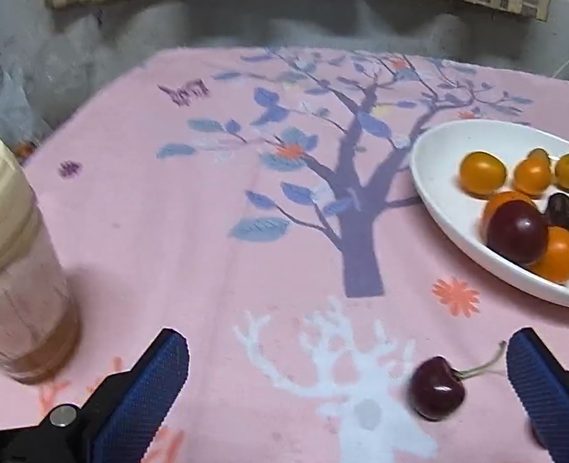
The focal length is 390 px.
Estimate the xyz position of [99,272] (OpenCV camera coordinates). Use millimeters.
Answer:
(-124, 27, 241)

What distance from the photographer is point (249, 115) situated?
40.5cm

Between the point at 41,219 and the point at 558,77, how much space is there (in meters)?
1.30

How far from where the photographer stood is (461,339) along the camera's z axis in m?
0.20

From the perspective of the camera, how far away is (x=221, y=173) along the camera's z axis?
32.5 centimetres

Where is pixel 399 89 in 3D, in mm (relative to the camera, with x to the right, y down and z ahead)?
(143, -183, 468)

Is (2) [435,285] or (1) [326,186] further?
(1) [326,186]

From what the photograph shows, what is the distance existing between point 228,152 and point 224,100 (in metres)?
0.12

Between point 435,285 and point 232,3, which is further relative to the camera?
point 232,3

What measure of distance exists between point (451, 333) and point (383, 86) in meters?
0.37

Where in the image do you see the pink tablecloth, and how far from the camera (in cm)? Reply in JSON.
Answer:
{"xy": [224, 251], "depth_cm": 25.6}

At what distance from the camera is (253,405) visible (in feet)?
0.58

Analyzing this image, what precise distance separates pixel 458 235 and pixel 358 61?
0.42 m

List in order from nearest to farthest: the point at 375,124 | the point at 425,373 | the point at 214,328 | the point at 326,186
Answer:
1. the point at 425,373
2. the point at 214,328
3. the point at 326,186
4. the point at 375,124

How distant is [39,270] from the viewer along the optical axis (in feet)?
0.53

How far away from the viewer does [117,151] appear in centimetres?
35.2

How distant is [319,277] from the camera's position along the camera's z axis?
0.24 metres

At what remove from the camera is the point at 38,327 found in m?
0.17

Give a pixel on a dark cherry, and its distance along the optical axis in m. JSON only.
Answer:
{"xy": [437, 389], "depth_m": 0.158}
